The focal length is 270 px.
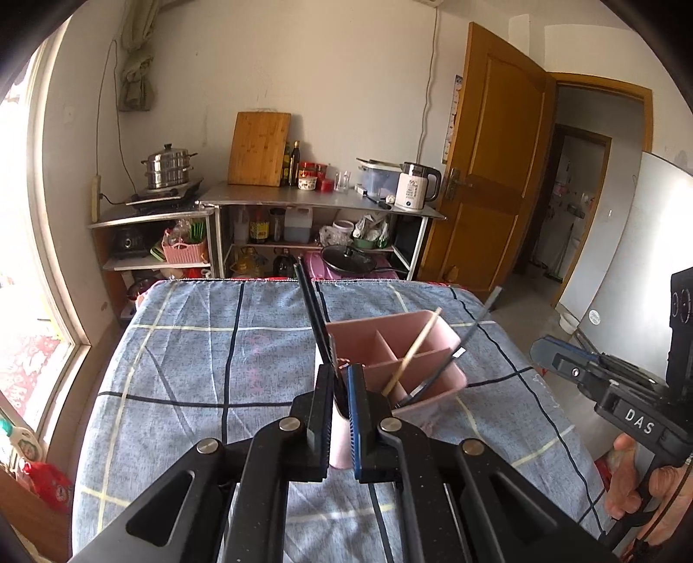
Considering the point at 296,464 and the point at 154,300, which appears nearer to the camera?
the point at 296,464

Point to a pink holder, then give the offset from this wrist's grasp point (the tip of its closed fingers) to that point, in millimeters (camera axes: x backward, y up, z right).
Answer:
[449, 336], offset (-152, -3, 119)

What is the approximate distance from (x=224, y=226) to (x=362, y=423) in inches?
51.95

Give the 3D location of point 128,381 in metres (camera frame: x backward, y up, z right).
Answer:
(-0.289, -0.116, -0.320)

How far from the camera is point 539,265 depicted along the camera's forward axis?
280.9cm

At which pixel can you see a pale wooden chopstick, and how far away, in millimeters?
(417, 345), 252 millimeters

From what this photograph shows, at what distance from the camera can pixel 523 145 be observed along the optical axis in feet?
3.755

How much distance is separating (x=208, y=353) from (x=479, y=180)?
60.65 inches

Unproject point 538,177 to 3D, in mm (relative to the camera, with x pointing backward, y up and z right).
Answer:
(-1286, 850, 1316)

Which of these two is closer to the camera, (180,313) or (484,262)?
(180,313)

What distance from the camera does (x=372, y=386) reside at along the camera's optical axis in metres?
0.259

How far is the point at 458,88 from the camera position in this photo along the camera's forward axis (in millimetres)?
1180

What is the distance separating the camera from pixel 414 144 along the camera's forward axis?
4.681 ft

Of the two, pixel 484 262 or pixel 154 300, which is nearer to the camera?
pixel 154 300

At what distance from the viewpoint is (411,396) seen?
0.768 ft

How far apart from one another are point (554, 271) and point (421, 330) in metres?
4.073

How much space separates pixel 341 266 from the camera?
4.436 feet

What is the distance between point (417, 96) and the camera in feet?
4.042

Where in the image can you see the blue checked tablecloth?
[195,347]

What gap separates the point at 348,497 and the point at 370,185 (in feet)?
4.623
